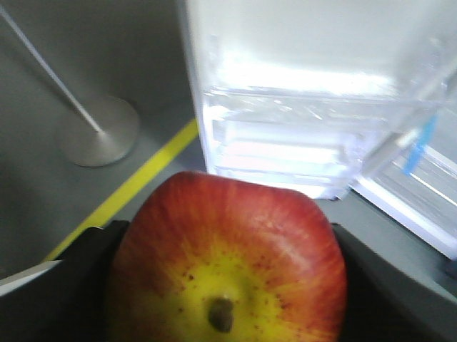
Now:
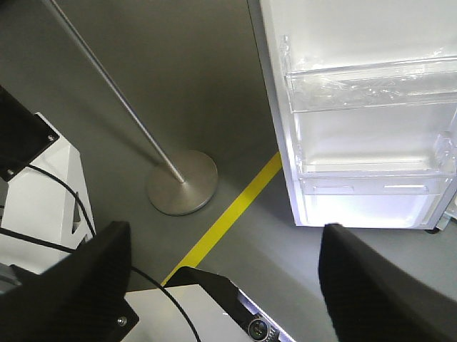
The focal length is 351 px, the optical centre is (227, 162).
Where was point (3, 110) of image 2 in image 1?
moved
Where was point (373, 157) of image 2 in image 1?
[289, 144]
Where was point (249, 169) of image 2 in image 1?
[172, 124]
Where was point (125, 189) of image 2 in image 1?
[30, 132]
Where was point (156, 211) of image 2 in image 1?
[66, 160]
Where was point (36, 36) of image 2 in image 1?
out of view
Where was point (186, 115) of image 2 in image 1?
[105, 52]
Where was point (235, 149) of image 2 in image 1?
[158, 100]
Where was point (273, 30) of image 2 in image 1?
[194, 31]
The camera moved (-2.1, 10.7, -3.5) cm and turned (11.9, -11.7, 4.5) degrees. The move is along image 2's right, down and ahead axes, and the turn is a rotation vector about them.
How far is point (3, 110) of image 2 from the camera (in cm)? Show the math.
Same point in image 1: it moved, so can't triangulate
Depth by eye: about 44.7 cm
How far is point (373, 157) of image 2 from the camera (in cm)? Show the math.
Same point in image 1: (289, 144)
Lens distortion: small
Without the rotation = (289, 144) rotated by (-11.9, 11.7, -4.5) degrees = (369, 211)
Shift in y = 211 - 157 = 54 px
Pixels from centre = 211 - 162 = 49 px
Depth = (focal length * move down - pixels from centre * move ahead) / shift = (351 * 10.7 - 49 * (-3.5)) / 54 = (3755.7 - (-171.5)) / 54 = 3927.2 / 54 = 72.7 cm
